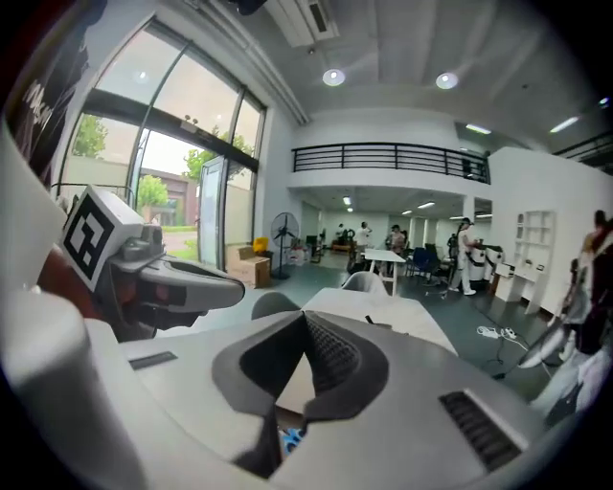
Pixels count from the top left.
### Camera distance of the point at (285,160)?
12.7 feet

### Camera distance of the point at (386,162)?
10.6 feet

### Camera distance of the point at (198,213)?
8.4 feet

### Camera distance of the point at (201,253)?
8.9 feet

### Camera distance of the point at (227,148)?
7.4 feet

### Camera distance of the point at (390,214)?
20.6 feet

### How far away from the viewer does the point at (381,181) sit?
10.4 feet

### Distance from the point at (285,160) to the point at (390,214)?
17.4 feet

